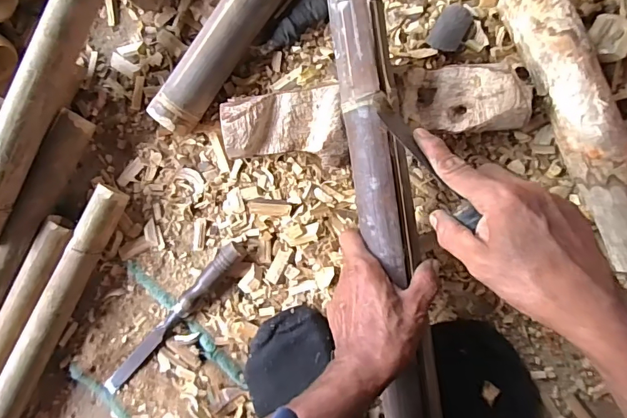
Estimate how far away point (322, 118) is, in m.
0.480
